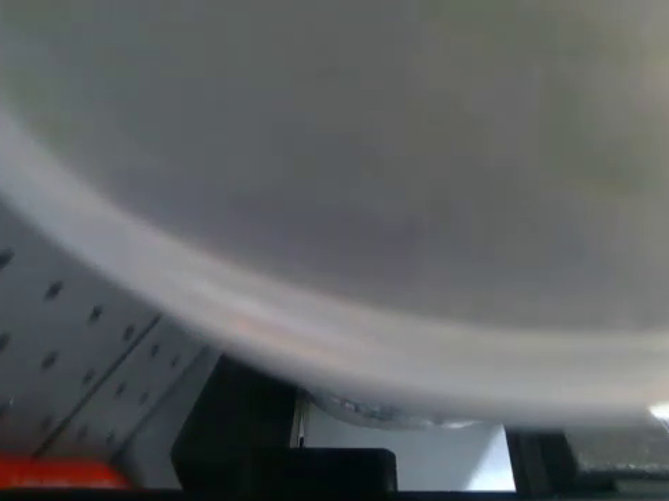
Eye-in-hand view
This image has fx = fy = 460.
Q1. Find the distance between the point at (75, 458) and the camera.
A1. 241 millimetres

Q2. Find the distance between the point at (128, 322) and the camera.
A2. 226 millimetres

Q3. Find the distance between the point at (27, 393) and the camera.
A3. 198 millimetres

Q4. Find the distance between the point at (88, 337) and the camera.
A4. 211 millimetres

